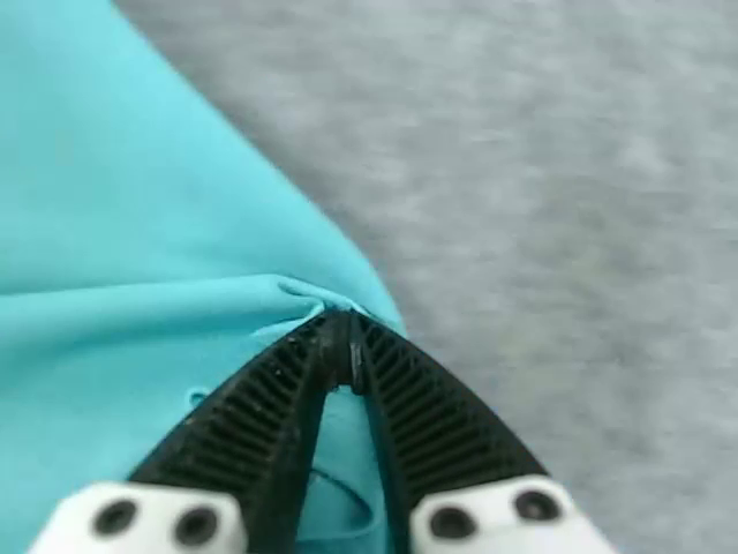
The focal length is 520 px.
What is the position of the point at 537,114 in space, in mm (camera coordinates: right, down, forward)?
(46, -41, 139)

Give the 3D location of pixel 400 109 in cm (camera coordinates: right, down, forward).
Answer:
(0.9, -4.0, 12.9)

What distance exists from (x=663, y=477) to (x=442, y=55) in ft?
0.484

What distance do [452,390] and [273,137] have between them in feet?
0.229

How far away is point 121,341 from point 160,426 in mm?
22

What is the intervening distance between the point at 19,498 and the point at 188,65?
104 millimetres

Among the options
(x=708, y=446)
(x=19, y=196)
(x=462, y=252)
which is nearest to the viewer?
(x=19, y=196)

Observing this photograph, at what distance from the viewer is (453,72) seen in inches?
5.17

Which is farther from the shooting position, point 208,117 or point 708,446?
point 708,446

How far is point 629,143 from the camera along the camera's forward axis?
0.147 meters

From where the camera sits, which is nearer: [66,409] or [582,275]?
[66,409]

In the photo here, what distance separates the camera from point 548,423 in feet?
0.506

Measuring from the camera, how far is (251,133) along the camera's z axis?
121 mm

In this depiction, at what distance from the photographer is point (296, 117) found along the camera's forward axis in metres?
0.124

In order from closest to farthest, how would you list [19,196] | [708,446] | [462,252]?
[19,196]
[462,252]
[708,446]

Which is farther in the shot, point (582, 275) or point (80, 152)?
point (582, 275)

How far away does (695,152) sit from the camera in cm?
15.3

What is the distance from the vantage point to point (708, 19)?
148 mm

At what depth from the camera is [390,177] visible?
0.431 ft

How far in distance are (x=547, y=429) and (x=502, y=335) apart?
1.32 inches

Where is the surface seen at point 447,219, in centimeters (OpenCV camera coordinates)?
(2.2, -1.3, 13.7)

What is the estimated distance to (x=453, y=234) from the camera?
13.8cm

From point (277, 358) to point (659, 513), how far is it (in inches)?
5.63
